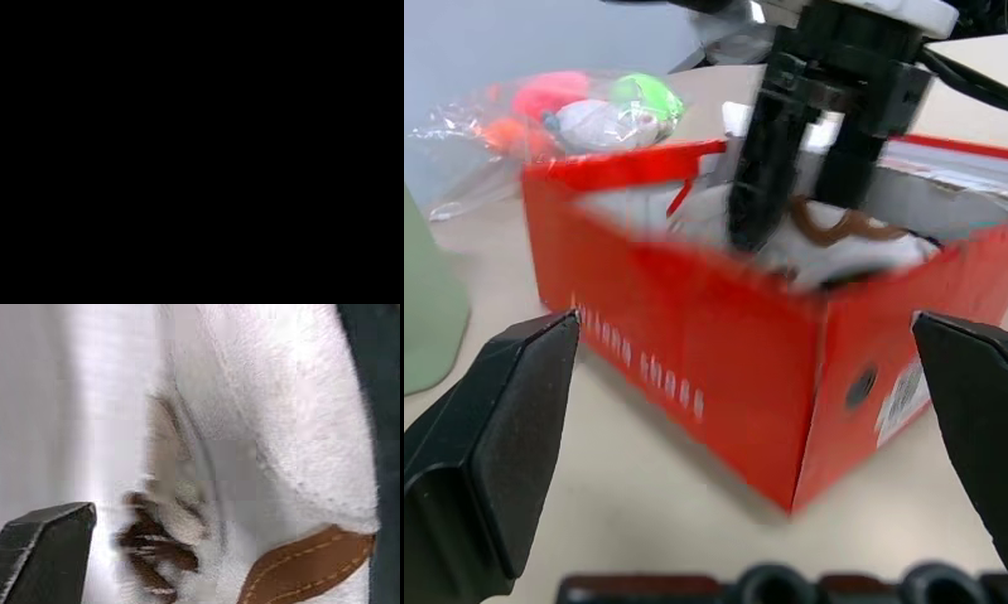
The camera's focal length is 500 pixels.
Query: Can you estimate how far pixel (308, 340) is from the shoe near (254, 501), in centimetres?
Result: 2.8 centimeters.
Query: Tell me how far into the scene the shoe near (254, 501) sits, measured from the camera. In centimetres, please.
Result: 8.7 centimeters.
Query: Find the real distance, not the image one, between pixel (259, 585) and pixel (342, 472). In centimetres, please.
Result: 2.7 centimeters.
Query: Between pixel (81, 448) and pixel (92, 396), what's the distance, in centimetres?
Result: 2.3 centimeters.
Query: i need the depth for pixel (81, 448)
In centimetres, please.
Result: 21.4 centimeters.
